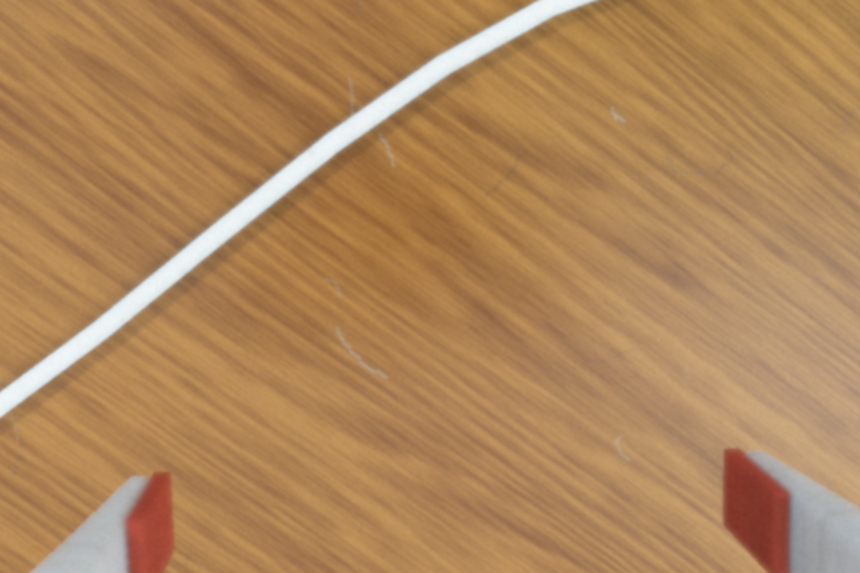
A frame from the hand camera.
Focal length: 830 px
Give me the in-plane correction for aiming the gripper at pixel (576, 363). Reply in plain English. Along its own axes, the gripper should go toward pixel (576, 363) by 3.1 centimetres right and 0.3 centimetres up.
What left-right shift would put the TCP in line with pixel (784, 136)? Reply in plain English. The TCP must translate sideways to align with pixel (784, 136), by 7.2 centimetres right.
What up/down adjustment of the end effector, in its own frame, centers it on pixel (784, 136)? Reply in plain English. Looking through the wrist camera, the vertical separation between the gripper's forward line and pixel (784, 136) is 4.8 centimetres up.
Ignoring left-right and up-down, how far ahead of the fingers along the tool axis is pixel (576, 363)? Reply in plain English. The gripper's remaining advance to be level with pixel (576, 363) is 5.6 centimetres.
